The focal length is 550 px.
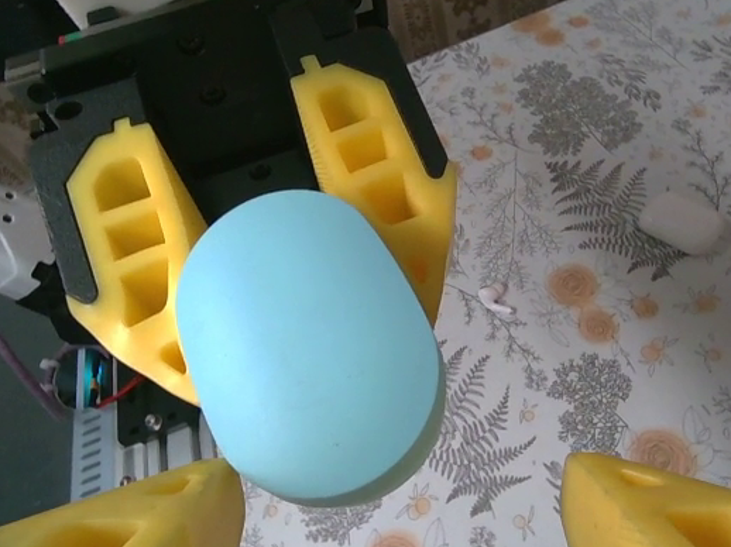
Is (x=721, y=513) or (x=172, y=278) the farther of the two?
(x=172, y=278)

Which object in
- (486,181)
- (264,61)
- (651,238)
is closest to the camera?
(264,61)

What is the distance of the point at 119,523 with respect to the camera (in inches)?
2.86

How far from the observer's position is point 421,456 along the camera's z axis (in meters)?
0.087

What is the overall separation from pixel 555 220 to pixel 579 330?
4.33 inches

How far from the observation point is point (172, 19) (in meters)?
0.128

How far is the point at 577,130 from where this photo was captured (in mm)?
532

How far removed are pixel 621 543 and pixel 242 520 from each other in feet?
0.200

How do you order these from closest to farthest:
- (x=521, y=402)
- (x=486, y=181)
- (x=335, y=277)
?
1. (x=335, y=277)
2. (x=521, y=402)
3. (x=486, y=181)

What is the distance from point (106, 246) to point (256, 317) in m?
0.041

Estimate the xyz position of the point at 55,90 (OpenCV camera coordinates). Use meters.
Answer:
(-0.071, -0.042, 0.129)

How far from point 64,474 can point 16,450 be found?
0.063m

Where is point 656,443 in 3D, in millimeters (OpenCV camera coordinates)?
(199, 116, 364)

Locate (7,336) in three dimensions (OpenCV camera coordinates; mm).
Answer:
(-376, 66, 596)

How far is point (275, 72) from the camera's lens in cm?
14.4

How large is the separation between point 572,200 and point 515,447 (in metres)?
0.230

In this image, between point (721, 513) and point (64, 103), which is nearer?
point (721, 513)

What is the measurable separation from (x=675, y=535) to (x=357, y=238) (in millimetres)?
63

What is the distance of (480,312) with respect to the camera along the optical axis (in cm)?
45.6

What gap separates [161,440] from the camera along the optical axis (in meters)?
0.475

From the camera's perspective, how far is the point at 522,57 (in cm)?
61.1

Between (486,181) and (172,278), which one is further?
(486,181)

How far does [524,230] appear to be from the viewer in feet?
1.596
